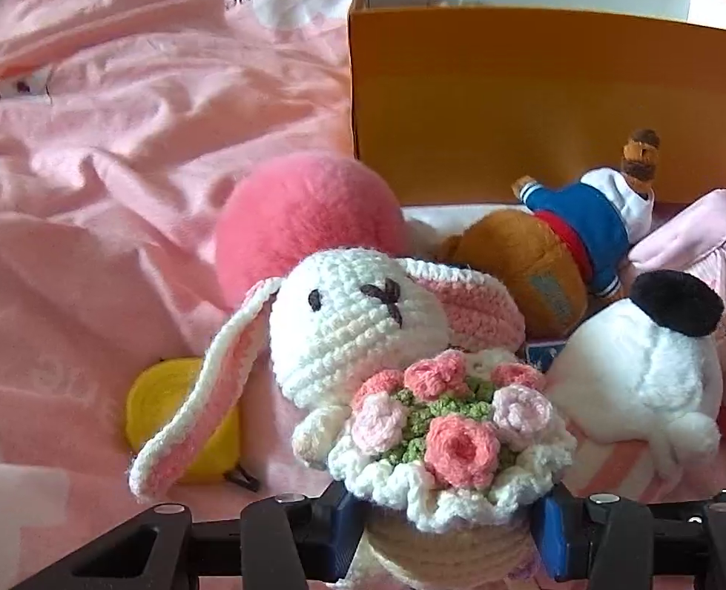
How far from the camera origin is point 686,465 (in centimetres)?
16.9

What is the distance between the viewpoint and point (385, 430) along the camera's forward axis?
0.122 m

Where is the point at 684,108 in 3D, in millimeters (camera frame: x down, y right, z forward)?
(-111, 177, 263)

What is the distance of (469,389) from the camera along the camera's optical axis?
0.433 feet

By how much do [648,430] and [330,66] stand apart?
410 mm

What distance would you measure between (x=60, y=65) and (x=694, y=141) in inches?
18.90

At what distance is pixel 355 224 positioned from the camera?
0.707ft

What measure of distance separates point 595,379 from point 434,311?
0.070 meters

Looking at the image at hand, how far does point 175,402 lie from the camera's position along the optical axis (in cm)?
22.0

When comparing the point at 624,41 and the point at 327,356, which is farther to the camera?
the point at 624,41

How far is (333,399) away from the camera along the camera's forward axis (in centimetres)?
14.5

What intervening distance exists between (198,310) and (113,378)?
50 mm

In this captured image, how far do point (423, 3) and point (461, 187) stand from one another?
8.82 inches

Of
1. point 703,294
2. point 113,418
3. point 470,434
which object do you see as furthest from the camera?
point 113,418

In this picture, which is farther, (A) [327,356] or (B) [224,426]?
(B) [224,426]

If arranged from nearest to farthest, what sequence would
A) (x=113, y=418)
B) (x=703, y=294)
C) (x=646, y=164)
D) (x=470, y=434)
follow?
(x=470, y=434), (x=703, y=294), (x=113, y=418), (x=646, y=164)

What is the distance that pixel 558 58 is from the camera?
254 millimetres

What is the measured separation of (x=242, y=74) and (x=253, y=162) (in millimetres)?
130

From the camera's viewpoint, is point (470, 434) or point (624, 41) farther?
point (624, 41)

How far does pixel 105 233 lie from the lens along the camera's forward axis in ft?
0.803

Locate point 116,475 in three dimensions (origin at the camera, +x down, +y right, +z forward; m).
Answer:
(0.067, -0.099, 0.194)

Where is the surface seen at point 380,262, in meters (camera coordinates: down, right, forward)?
(-0.010, 0.005, 0.165)

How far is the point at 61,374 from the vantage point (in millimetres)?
210
